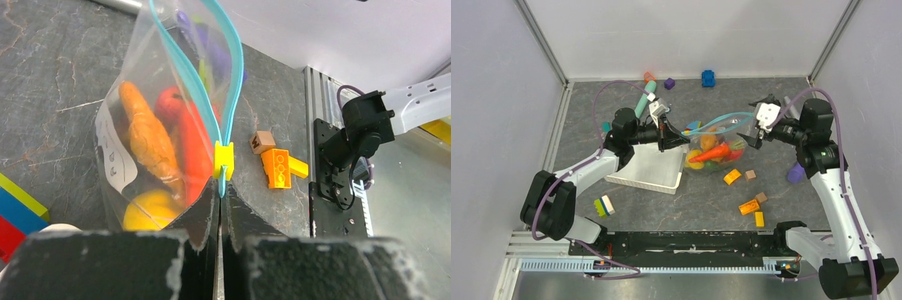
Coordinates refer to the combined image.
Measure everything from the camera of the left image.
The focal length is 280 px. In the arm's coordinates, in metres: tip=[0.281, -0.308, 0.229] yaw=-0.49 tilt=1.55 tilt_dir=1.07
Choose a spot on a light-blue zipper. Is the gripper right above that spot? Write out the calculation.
Light-blue zipper: pixel (220, 185)
Spot straight below the gripper: (153, 276)
Gap right in the image ≈ -0.009 m (measured parallel to the ground, though from here the point appears right of the landing spot)
Gap up in the image ≈ -0.015 m (measured parallel to the ground, though from here the point appears above the landing spot)
Image right, in the arm's axes = (cos(yaw), sin(yaw)) = (cos(-0.49), sin(-0.49)) = (0.882, -0.471)
Image up, in the arm's axes = (-sin(yaw), cos(yaw)) = (0.471, 0.882)
Move = gap right * image right + gap up * image up = -0.009 * (0.882, -0.471) + (-0.015) * (0.471, 0.882) = (-0.015, -0.009) m
Target = tip + move = (0.281, -0.308) + (-0.015, -0.009) = (0.266, -0.317) m
Length of the move = sqrt((-0.015)^2 + (-0.009)^2) = 0.017 m
Lined up (within 0.02 m)? 0.017 < 0.02, so yes
